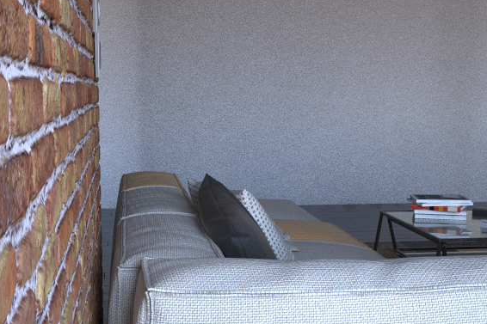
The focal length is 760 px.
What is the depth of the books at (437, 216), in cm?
383.5
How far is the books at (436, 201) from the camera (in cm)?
382.4
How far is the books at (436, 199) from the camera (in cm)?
382.1
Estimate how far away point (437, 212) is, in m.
3.821
